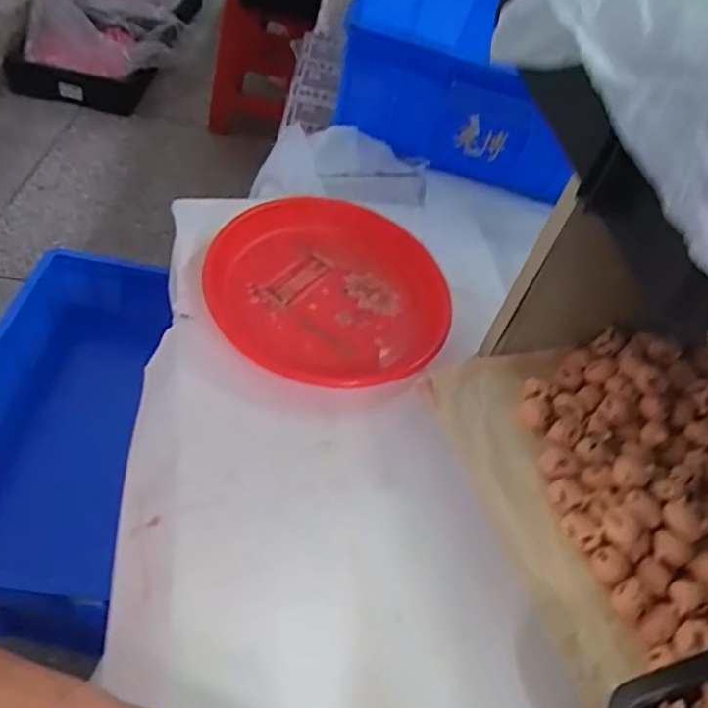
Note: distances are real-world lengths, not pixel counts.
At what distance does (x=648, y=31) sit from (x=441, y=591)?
0.38 meters

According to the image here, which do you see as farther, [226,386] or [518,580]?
[226,386]

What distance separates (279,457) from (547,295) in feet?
0.88

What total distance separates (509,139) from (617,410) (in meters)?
0.39

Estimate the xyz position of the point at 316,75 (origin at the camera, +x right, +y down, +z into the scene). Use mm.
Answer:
(-58, -424, 883)

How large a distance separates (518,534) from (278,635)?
19.8 centimetres

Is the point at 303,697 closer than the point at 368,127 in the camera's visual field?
Yes

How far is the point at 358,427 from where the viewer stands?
49.0 centimetres

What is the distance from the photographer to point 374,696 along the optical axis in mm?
380

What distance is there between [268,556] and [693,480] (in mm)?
344

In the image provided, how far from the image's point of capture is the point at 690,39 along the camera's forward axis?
143mm

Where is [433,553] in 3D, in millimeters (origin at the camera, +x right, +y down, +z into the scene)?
(62, 154, 445)

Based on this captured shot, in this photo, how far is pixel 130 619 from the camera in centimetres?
38.7

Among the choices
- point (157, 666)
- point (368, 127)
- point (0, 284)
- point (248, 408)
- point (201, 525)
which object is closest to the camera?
point (157, 666)

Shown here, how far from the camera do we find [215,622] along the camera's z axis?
15.49 inches

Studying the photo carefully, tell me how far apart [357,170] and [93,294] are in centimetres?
70.6

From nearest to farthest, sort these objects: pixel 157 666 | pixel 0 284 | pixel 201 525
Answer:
pixel 157 666, pixel 201 525, pixel 0 284

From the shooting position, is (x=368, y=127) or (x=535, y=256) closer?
(x=535, y=256)

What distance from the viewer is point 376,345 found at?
54.4cm

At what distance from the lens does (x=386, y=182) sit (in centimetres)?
73.6

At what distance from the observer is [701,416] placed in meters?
0.51

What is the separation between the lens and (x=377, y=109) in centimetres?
72.1

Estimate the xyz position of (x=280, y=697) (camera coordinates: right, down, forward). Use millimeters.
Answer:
(-47, 222, 372)
